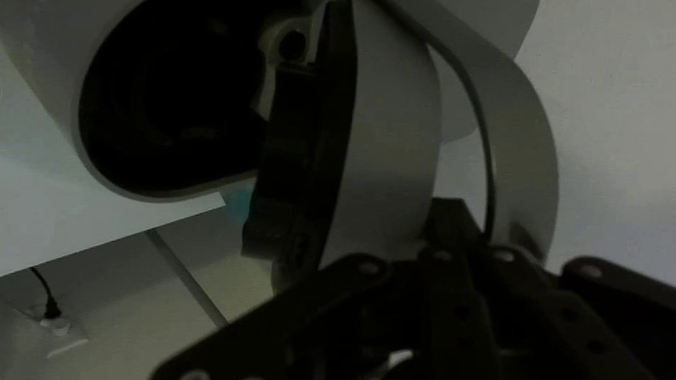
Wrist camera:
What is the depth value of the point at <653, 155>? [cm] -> 63 cm
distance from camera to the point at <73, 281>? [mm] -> 1170 mm
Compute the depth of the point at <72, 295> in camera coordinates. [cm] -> 114 cm
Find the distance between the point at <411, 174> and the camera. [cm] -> 16 cm
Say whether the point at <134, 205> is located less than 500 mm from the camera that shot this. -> No
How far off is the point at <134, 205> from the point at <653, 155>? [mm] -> 640 mm
